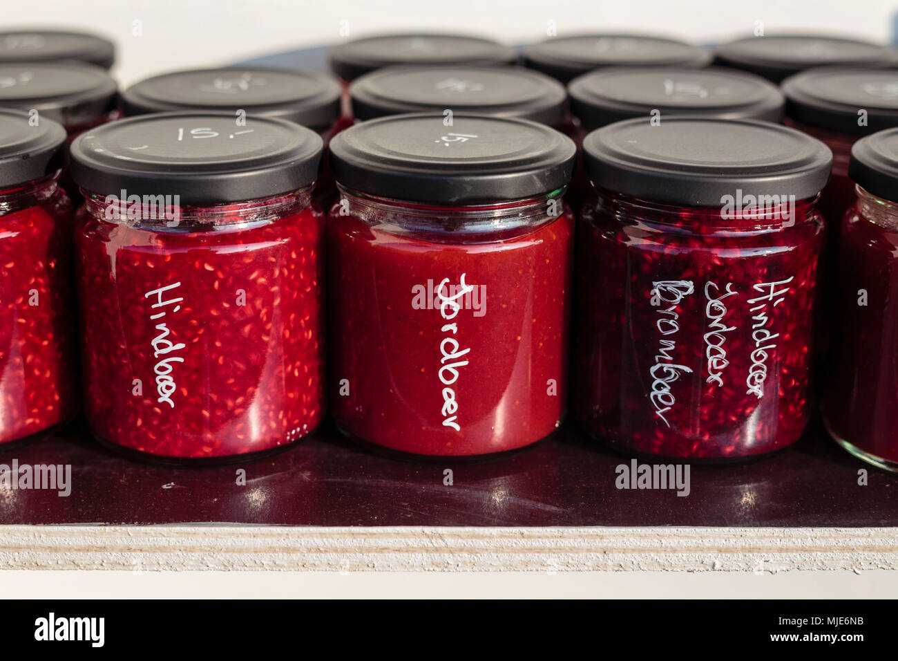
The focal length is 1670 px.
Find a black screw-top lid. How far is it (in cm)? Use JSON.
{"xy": [197, 157], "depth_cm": 53.1}
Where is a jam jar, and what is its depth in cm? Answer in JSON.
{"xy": [200, 285], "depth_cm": 52.9}
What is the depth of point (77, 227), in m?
0.549
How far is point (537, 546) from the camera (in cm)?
53.9
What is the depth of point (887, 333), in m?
0.545
